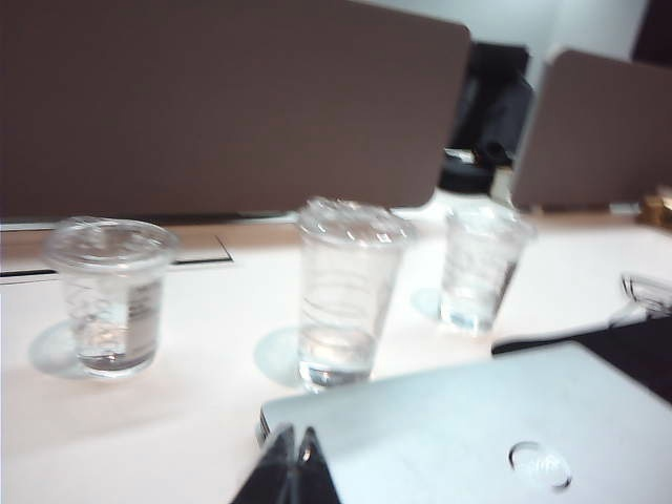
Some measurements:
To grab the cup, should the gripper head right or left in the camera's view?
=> Left.
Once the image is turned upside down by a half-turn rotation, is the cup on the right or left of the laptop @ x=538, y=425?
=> Right.
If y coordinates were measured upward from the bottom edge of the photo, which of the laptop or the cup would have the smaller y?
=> The laptop.
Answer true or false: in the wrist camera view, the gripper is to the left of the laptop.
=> True.
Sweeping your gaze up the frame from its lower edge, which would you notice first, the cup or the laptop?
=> The laptop.
